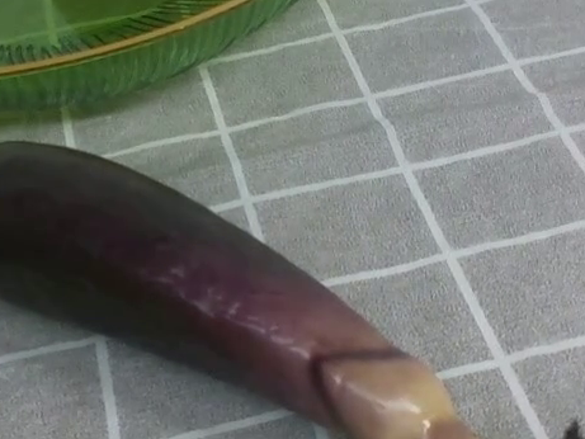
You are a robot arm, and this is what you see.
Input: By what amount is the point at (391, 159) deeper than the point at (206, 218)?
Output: 5.9 cm
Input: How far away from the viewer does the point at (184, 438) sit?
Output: 27.1 cm
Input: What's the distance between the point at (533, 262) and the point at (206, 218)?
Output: 8.7 cm
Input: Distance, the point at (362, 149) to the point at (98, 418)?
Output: 11.8 cm
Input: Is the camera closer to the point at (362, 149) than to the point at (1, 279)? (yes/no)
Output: No
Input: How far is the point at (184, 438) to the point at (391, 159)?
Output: 11.3 cm
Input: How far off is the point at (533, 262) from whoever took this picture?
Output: 30.3 cm
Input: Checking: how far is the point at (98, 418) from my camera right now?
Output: 27.8 cm
